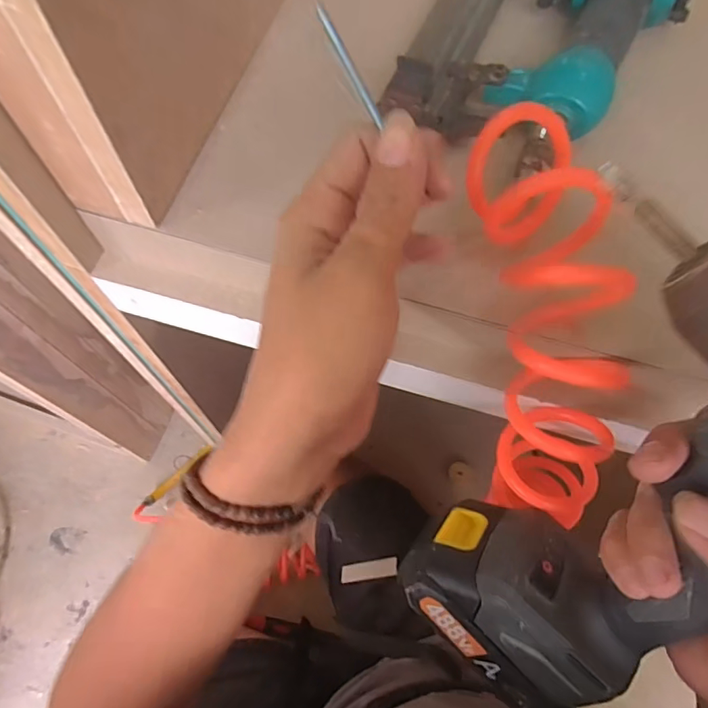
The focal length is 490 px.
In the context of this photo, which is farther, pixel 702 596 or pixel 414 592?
pixel 414 592

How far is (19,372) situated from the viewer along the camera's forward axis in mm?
584

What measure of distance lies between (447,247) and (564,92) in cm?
12.0

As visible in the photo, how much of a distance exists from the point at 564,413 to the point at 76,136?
0.28 meters

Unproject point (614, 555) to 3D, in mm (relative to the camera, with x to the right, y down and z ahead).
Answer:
(114, 89, 202)

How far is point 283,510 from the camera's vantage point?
0.647 ft

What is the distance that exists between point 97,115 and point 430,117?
182mm

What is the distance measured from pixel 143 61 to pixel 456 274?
0.18m

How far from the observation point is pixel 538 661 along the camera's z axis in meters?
0.22

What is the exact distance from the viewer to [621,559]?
0.651 ft

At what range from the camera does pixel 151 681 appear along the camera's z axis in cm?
24.0

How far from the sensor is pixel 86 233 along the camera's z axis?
1.035 ft

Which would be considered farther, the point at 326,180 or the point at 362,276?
the point at 326,180

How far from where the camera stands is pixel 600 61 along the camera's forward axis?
0.974 feet

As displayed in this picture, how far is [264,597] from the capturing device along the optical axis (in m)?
0.78

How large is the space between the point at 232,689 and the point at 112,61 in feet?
2.05

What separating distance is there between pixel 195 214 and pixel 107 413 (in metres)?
0.56

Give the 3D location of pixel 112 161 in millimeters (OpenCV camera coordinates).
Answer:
(-112, -88, 247)

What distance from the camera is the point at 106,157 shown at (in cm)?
24.5

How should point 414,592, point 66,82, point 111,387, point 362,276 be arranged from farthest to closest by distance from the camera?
point 111,387
point 414,592
point 66,82
point 362,276

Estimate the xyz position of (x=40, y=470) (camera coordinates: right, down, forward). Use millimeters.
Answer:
(-559, 217, 907)

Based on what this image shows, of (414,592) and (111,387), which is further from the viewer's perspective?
(111,387)

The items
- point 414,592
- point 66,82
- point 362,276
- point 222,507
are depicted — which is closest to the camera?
point 362,276
